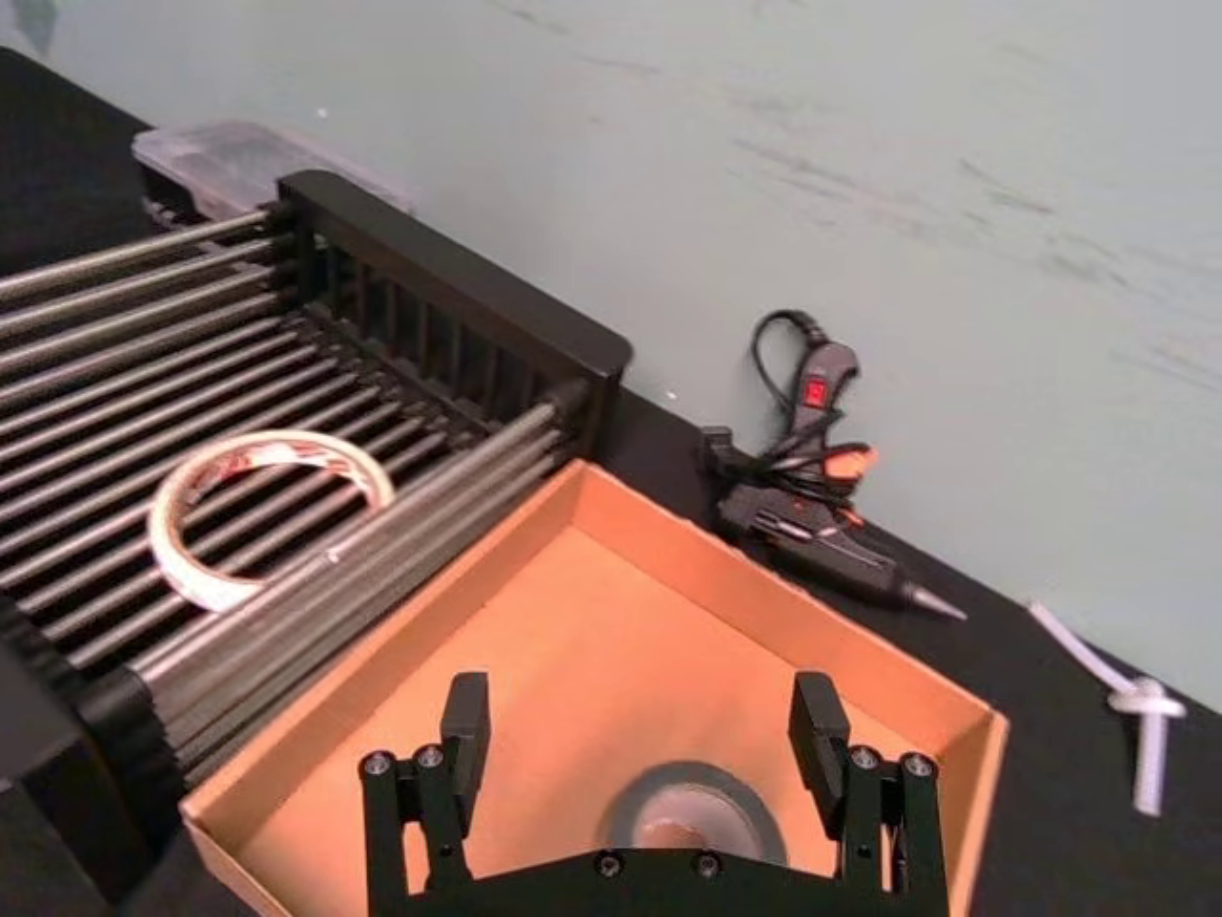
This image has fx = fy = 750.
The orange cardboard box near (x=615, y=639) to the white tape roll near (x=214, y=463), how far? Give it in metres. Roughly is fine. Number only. 0.19
